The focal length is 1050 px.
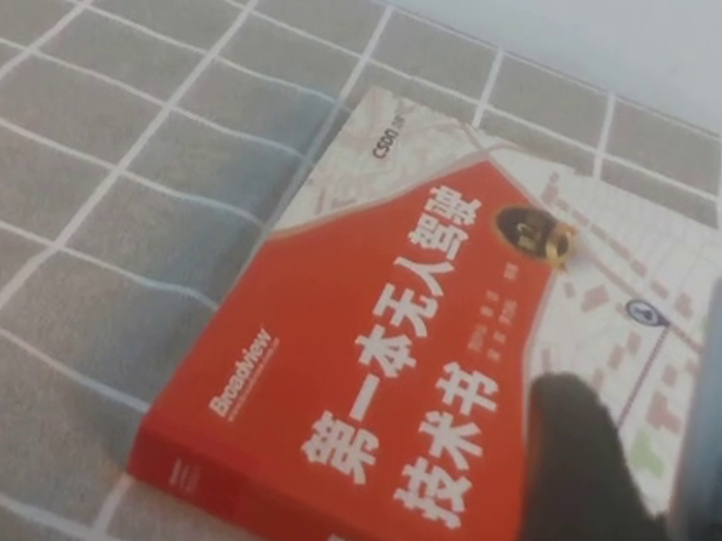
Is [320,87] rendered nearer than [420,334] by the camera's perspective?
No

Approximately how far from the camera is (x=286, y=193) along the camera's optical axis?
32.2 cm

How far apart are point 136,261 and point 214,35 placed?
13.1 centimetres

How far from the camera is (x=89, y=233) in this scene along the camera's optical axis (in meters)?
0.284

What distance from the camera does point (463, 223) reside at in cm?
31.2

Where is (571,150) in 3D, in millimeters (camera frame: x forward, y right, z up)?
(399, 80, 46)

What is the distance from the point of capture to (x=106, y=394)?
24.5 cm

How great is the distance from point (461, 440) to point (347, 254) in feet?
0.211

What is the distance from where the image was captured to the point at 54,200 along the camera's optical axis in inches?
11.40

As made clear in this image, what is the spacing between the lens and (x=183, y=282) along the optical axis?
280mm

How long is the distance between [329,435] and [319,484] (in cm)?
1.4

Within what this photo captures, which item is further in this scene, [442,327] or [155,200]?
[155,200]

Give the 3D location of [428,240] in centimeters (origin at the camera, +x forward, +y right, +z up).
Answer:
(30.0, 1.9, 0.8)

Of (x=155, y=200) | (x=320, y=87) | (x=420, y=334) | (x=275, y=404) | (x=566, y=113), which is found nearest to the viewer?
(x=275, y=404)

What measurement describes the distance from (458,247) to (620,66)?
7.06 inches

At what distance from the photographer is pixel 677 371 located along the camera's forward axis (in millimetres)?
293

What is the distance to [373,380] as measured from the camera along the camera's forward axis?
25.2 centimetres

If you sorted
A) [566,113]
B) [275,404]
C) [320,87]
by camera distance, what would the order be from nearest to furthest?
[275,404] → [320,87] → [566,113]

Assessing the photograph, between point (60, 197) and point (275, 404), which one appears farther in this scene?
point (60, 197)

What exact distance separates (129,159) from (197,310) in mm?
65

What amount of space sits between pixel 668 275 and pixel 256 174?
0.430ft

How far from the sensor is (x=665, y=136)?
427mm

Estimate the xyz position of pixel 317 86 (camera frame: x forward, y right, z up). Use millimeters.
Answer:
(377, -16, 67)
